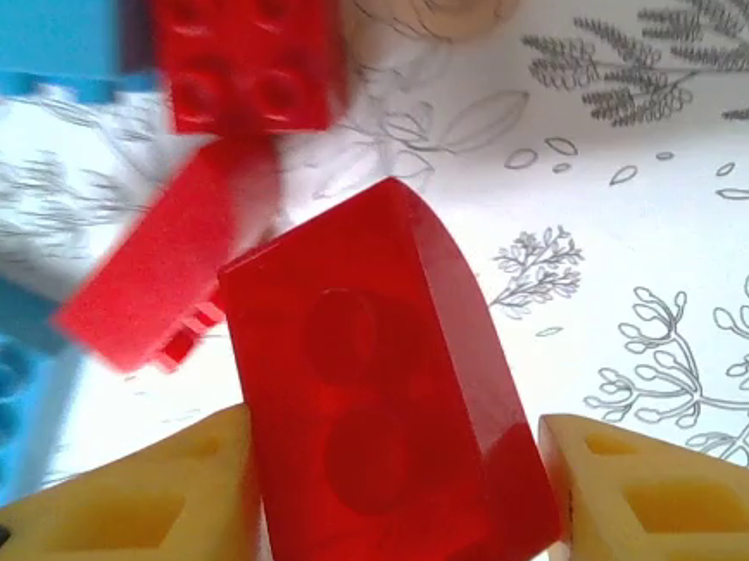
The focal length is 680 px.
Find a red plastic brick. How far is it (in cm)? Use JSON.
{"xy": [380, 416], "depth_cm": 7.9}
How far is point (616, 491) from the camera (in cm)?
6.9
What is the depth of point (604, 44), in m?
0.134
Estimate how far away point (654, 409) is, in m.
0.154
